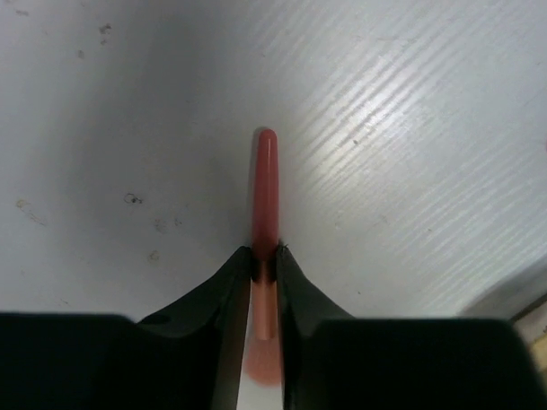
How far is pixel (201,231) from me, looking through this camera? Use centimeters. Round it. 15 cm
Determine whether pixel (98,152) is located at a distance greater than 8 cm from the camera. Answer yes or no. Yes
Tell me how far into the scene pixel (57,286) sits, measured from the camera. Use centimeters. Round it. 16 cm
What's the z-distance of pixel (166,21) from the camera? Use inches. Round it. 5 in
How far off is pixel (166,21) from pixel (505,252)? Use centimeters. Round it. 16 cm
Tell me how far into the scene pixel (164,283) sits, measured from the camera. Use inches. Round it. 6 in
